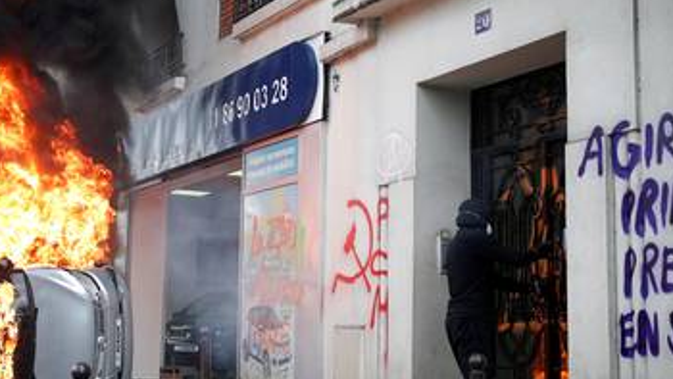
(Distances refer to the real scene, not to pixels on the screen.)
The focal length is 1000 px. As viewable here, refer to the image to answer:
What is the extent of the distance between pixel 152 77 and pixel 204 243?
271 cm

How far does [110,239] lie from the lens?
46.9 feet

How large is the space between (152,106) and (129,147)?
923 millimetres

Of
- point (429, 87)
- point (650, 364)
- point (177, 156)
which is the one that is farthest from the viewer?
point (177, 156)

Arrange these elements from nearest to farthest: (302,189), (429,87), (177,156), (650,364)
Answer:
(650,364)
(429,87)
(302,189)
(177,156)

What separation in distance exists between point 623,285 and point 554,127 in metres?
1.76

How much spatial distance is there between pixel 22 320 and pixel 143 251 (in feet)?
21.1

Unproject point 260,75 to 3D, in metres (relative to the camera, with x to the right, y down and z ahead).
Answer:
(-0.85, -1.27, 11.20)

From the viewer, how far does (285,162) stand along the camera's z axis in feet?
35.2

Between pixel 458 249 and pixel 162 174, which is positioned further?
pixel 162 174

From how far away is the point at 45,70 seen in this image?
13.0m

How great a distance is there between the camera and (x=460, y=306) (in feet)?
23.7

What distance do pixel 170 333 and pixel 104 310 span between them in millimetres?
5515

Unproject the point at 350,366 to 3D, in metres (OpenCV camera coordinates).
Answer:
(0.13, 1.61, 9.11)

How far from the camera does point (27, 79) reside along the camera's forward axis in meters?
12.4

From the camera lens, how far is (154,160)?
14137 millimetres

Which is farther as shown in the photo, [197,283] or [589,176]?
[197,283]

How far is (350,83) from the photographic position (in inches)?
383

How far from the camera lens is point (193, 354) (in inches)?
572

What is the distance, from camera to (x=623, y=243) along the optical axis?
6.51 m

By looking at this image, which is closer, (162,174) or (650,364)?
(650,364)

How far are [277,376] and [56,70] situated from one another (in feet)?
18.0

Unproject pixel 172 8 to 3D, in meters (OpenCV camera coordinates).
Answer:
(-2.32, -2.56, 14.03)
